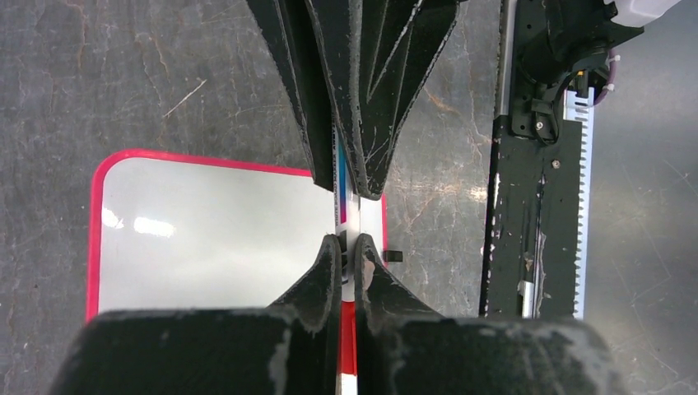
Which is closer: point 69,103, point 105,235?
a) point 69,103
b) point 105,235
b

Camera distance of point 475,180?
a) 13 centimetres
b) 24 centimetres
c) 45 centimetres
c

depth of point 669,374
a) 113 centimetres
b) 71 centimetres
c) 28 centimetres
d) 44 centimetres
d

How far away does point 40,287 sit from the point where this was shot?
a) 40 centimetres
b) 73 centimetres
a

